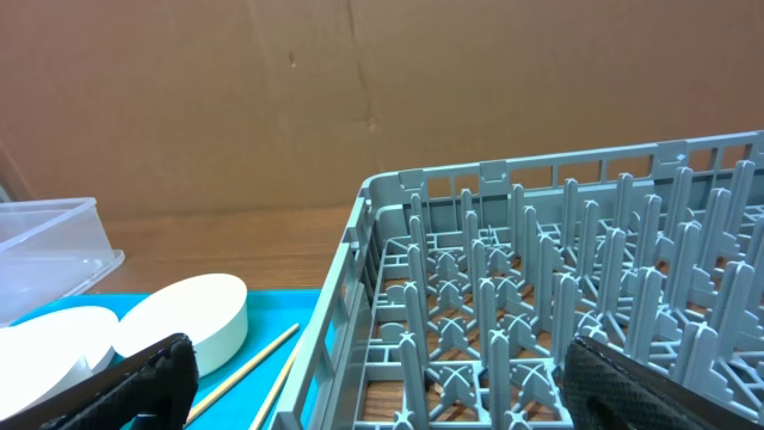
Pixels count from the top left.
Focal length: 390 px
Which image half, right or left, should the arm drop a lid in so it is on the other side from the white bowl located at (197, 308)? right
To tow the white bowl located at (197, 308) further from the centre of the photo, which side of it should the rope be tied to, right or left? left
